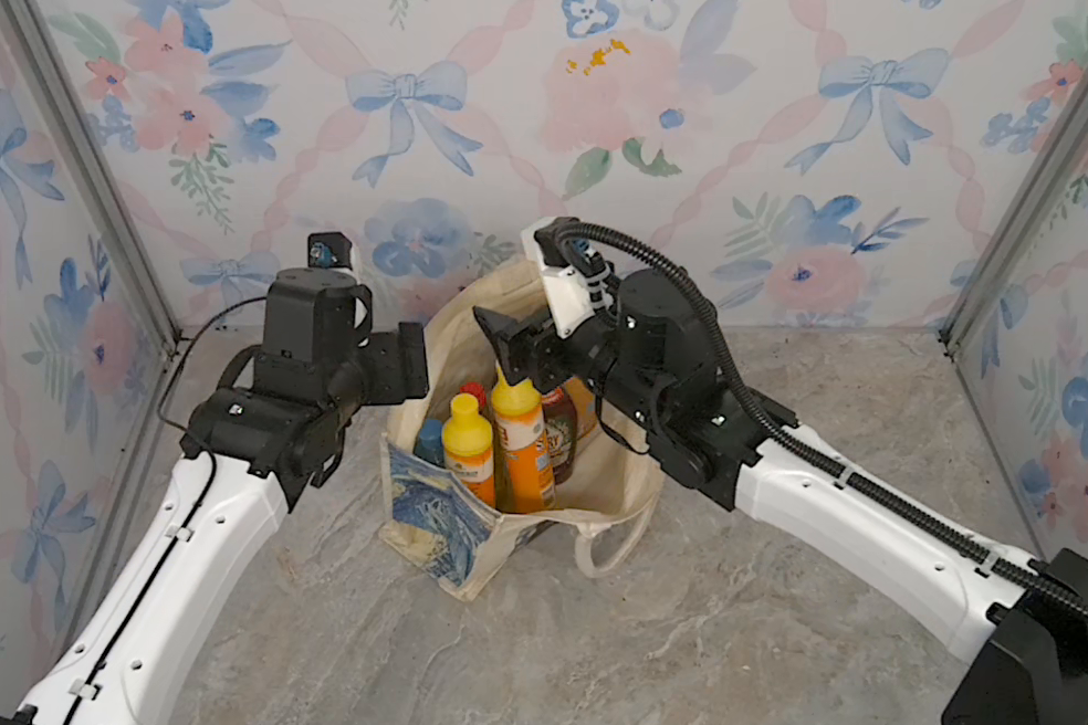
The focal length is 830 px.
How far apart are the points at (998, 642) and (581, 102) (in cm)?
76.4
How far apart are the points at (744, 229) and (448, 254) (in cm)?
41.4
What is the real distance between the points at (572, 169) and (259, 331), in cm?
53.0
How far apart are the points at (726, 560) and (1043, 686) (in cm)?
54.5
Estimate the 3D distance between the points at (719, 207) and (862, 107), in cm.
20.5
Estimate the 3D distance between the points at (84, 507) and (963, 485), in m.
1.133
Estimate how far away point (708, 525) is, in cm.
103.0
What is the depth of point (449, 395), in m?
0.848
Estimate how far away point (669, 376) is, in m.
0.601
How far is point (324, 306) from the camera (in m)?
0.572
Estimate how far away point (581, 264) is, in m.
0.619
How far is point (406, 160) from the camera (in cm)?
106.2
